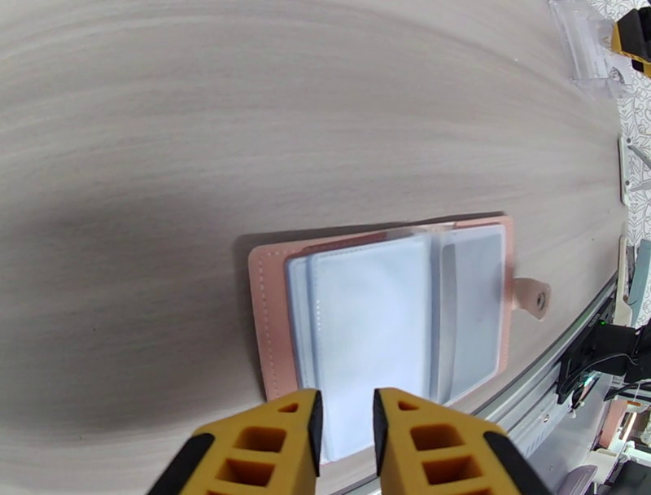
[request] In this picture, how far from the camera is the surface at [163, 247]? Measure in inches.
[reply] around 4.0 in
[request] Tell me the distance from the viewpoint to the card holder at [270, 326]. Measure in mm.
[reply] around 119 mm
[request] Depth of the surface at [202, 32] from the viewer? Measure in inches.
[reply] around 4.0 in
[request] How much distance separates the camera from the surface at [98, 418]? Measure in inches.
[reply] around 3.4 in
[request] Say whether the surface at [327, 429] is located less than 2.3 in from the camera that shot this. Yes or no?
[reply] no
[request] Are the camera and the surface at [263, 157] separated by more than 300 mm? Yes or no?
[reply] no
